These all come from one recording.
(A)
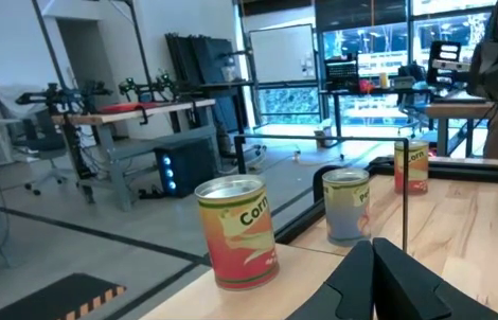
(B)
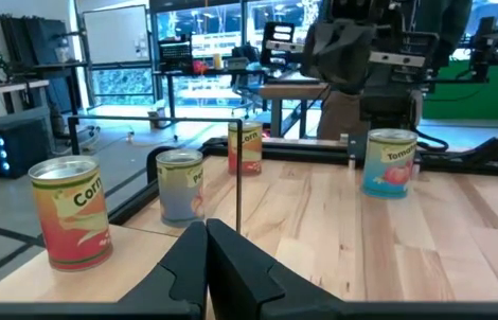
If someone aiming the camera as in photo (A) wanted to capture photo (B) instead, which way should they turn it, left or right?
right
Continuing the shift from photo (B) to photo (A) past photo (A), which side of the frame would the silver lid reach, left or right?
right
